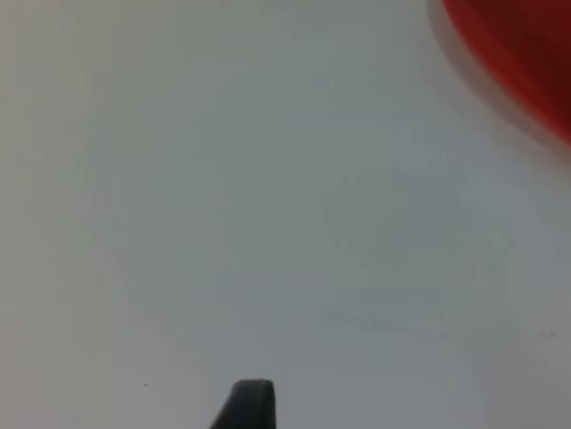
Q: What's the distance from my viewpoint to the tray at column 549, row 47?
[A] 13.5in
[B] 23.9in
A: [B] 23.9in
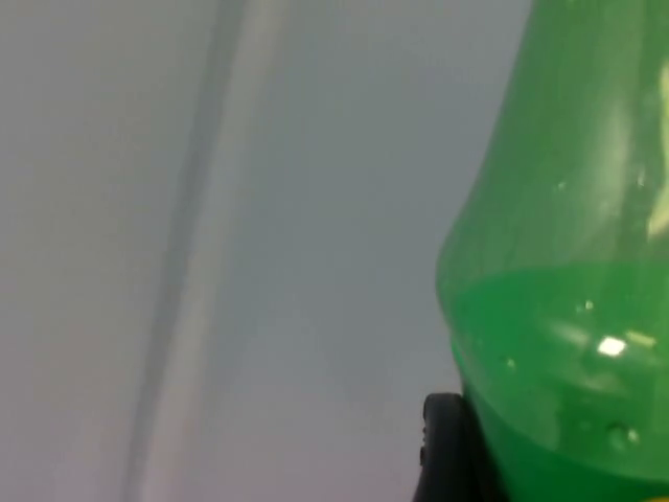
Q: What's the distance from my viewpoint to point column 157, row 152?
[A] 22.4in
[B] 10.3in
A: [B] 10.3in
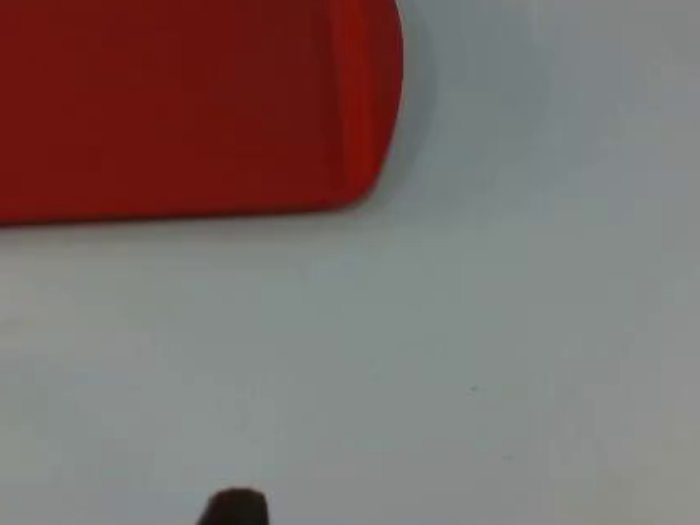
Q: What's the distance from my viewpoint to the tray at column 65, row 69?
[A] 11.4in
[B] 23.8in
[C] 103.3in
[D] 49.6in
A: [B] 23.8in
